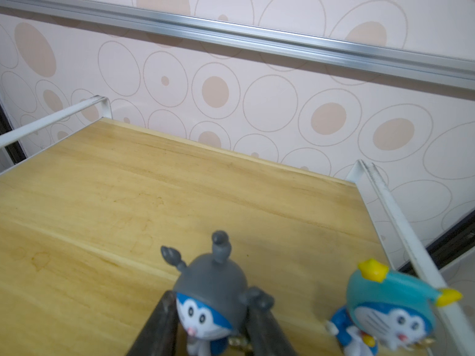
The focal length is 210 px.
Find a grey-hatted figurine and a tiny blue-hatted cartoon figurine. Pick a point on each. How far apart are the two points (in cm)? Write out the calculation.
Grey-hatted figurine: at (206, 322), depth ~ 7.1 cm
Tiny blue-hatted cartoon figurine: at (386, 313), depth ~ 7.8 cm
Gap across the image ~ 6.9 cm
Depth gap = 7.8 - 7.1 = 0.7 cm
Total distance = sqrt(gap across the image**2 + depth gap**2) = sqrt(6.9**2 + 0.7**2) = 6.9 cm
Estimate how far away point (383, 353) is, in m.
0.099
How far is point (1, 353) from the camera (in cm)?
8.3
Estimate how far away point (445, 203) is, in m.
0.404
